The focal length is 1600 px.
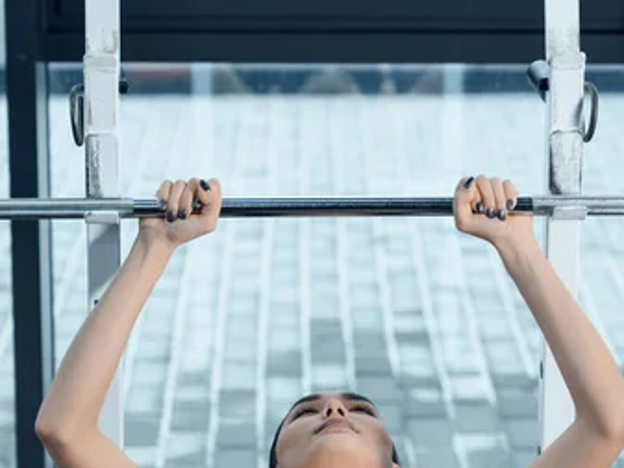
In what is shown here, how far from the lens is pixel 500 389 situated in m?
3.05

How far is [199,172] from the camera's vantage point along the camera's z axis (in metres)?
2.93

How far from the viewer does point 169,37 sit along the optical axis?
2.74 metres

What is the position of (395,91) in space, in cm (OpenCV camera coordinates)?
(15, -26, 287)

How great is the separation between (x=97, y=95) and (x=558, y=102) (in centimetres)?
61

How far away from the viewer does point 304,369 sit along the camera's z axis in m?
3.01

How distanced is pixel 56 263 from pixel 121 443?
899 millimetres

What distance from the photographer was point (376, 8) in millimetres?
2742

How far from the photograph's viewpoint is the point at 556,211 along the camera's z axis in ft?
6.81

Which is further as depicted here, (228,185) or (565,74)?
(228,185)

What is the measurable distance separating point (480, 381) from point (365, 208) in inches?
43.3

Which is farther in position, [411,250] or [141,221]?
[411,250]

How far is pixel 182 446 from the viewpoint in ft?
9.88

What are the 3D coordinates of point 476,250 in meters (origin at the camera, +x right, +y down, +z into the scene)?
(0.32, 0.03, 3.06)

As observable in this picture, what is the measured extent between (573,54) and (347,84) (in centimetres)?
79

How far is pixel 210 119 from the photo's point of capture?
9.51 feet

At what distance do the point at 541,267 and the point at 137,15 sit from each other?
3.36ft

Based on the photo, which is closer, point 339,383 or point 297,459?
point 297,459

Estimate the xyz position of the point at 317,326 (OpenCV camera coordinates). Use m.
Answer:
(0.01, 0.17, 3.01)

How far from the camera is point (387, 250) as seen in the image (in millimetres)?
3052

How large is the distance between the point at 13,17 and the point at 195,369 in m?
0.75
